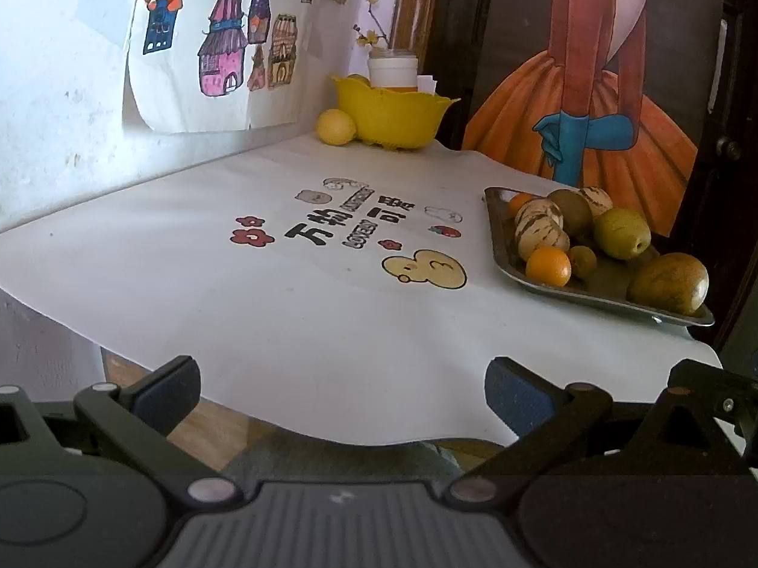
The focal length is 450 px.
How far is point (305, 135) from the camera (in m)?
0.70
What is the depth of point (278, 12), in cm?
50.3
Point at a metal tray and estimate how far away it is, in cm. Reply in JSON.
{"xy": [611, 273], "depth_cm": 37.4}
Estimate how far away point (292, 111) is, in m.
0.62
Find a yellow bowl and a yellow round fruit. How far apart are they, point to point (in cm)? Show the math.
Yellow bowl: pixel (390, 118), depth ≈ 66.6 cm
Yellow round fruit: pixel (337, 129), depth ≈ 65.3 cm
Difference across the image ≈ 8.5 cm
Depth difference = 66.6 - 65.3 = 1.3 cm
Total distance = √(difference across the image² + depth difference²) = √(8.5² + 1.3²) = 8.6 cm
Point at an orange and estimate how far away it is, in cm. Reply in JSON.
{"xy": [548, 265], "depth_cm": 30.3}
